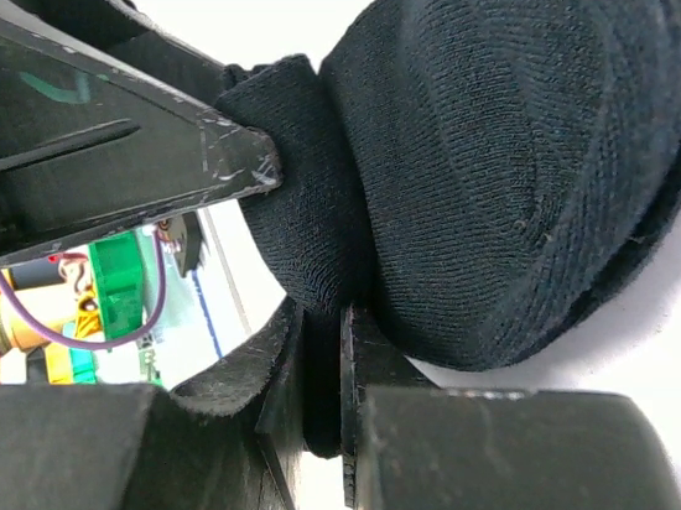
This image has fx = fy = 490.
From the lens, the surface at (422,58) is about 10 cm away.
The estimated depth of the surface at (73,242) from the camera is 12 cm.
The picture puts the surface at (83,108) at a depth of 12 cm.
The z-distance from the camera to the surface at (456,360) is 11 cm.
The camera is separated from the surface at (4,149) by 12 cm.
